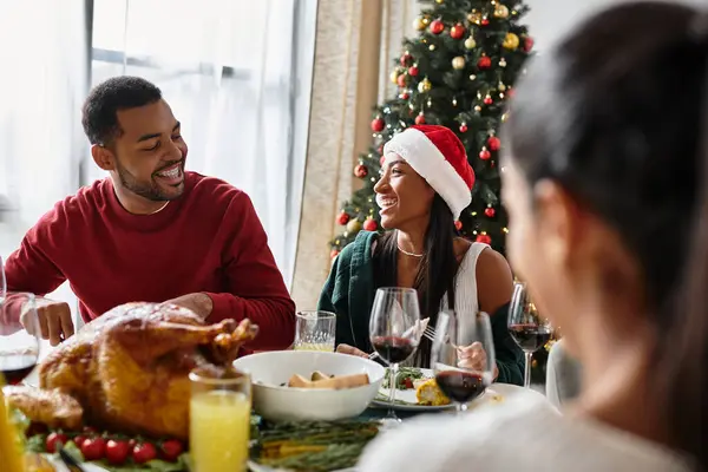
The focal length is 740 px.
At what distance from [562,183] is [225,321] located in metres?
0.70

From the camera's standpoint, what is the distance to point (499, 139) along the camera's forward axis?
3.35 m

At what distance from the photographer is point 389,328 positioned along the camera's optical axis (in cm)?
128

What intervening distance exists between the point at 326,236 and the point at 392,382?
2.87m

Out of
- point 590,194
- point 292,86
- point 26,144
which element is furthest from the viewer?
point 292,86

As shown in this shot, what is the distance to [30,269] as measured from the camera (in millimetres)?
2064

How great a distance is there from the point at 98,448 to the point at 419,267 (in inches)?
51.3

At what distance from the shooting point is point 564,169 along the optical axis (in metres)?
0.56

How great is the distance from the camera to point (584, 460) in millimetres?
533

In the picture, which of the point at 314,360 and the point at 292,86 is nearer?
the point at 314,360

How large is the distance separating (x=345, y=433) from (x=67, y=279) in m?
1.29

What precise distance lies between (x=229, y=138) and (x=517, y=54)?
1.50 m

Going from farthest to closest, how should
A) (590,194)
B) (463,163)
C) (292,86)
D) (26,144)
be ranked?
(292,86) → (26,144) → (463,163) → (590,194)

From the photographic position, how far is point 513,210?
2.19ft

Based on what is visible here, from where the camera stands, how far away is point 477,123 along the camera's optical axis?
335 cm

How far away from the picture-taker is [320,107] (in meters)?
4.15

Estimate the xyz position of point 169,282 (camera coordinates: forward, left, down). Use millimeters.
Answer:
(2059, 513, 130)

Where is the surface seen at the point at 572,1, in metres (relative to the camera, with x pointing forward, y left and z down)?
(3.93, -1.16, -1.24)

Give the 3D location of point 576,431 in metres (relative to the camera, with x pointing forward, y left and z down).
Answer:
(0.55, -0.16, 0.14)

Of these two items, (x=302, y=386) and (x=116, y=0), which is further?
(x=116, y=0)

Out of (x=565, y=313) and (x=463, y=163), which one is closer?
(x=565, y=313)

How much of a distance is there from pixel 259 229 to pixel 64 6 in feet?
6.19

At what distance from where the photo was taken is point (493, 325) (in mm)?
1899
